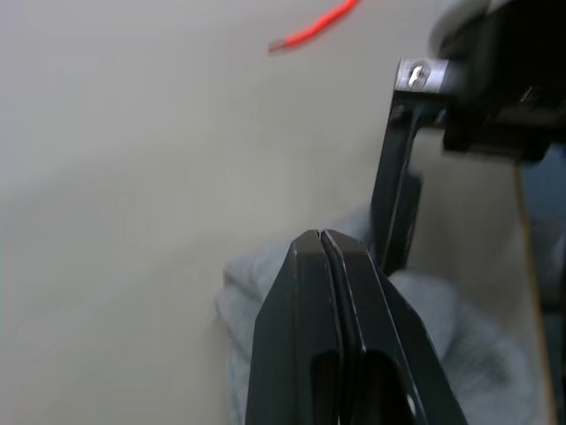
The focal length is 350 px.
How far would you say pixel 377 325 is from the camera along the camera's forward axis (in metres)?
0.06

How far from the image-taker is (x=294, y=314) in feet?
0.20

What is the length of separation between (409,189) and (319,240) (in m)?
0.06

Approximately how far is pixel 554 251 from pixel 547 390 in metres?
0.07

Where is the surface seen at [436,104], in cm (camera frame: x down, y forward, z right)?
(-3.7, 11.9, 5.3)

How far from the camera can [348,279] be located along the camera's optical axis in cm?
6.6

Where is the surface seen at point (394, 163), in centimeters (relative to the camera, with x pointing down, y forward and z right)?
(-1.7, 12.2, 3.9)

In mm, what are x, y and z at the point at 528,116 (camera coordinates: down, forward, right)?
(-31, 111, 80)

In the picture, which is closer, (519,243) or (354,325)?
(354,325)

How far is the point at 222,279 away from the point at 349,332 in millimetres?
90

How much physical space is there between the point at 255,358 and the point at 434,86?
10.4cm

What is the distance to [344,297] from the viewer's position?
0.209 ft

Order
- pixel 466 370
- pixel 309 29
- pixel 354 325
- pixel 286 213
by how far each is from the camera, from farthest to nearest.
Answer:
pixel 309 29 > pixel 286 213 > pixel 466 370 > pixel 354 325

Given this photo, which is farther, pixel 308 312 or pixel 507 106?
pixel 507 106

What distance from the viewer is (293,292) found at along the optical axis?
0.214 ft

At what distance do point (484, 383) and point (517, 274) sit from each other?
0.279ft

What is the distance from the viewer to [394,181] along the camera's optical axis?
0.12 metres

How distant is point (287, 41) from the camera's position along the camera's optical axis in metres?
0.23

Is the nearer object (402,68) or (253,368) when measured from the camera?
(253,368)

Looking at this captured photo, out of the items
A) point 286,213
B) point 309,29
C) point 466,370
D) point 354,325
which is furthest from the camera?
point 309,29

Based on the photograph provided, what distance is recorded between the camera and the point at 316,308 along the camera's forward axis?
62mm

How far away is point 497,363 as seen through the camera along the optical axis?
105 millimetres

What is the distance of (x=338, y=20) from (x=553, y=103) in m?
0.18
